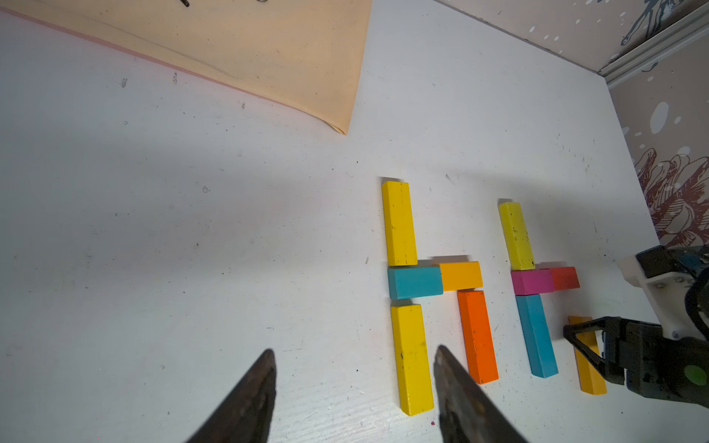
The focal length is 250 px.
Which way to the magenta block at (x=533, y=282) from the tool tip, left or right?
right

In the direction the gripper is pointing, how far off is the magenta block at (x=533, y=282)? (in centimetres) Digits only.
19.7

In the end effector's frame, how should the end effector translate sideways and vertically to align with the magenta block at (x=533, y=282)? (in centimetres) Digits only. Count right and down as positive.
(24.0, 13.3)

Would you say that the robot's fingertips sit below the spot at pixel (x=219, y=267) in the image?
yes

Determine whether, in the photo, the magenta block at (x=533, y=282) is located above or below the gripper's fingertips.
above

